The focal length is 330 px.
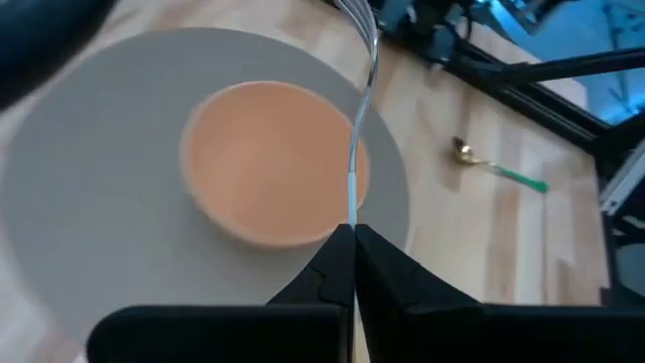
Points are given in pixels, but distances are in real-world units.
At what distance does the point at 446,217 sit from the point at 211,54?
33.8 centimetres

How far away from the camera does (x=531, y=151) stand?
1.638 ft

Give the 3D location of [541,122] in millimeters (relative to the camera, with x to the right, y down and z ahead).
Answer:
(359, -103, 535)

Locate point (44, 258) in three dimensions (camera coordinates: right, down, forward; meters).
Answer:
(-0.211, 0.056, 0.243)

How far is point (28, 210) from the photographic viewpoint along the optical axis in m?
0.253

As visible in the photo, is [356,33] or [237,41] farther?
[356,33]

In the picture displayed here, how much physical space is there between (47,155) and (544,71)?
61.1 centimetres

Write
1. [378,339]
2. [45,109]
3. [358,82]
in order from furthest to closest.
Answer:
[358,82], [45,109], [378,339]

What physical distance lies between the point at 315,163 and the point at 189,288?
15.5 cm

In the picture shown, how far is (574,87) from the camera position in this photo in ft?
2.002

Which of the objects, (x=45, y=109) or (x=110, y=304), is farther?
(x=45, y=109)

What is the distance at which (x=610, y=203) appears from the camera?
489mm

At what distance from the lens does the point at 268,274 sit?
29.0 centimetres

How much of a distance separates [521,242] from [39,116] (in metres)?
0.533

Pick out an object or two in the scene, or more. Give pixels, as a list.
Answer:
- silver fork [355, 132]

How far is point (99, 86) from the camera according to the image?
1.044 ft

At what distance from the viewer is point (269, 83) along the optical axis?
0.287 meters

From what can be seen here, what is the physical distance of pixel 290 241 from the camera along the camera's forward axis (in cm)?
23.1
